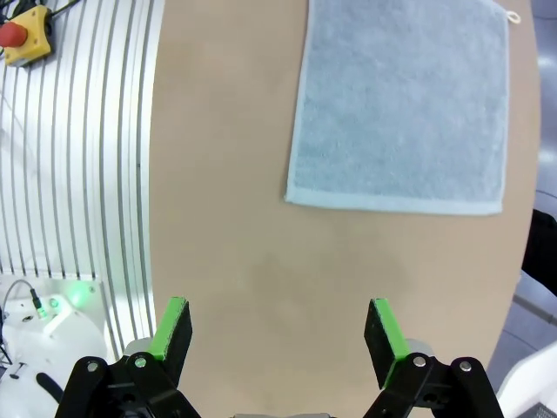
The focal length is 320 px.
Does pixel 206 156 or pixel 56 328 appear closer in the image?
pixel 206 156

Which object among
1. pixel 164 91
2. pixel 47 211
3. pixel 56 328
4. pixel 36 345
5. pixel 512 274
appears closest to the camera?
pixel 164 91

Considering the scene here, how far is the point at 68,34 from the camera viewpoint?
35.8 centimetres

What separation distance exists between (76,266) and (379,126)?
0.495 m

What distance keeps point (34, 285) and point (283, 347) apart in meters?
0.430

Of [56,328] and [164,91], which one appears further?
[56,328]

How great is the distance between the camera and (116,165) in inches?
16.63

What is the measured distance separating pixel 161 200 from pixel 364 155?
0.228 meters

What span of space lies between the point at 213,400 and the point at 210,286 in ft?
0.590

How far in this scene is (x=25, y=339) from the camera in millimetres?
328

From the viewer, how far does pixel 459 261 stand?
1.342 ft

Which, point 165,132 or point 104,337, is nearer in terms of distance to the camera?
point 165,132

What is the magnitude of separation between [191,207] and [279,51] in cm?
19.1

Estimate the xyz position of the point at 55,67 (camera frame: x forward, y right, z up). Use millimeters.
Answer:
(366, -355, 234)

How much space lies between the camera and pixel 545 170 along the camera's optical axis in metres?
1.547

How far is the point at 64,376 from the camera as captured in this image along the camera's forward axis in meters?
0.322

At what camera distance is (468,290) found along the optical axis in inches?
16.79

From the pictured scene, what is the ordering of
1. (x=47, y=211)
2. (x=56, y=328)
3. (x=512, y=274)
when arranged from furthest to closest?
(x=512, y=274)
(x=47, y=211)
(x=56, y=328)

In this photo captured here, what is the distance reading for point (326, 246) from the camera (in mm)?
361

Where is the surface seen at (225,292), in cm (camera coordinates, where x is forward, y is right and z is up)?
(34.8, -6.2, -8.7)

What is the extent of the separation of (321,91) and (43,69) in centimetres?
43.8

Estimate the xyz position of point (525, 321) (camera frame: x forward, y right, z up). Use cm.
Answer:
(140.3, 147.2, -63.7)

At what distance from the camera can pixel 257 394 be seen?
389 mm
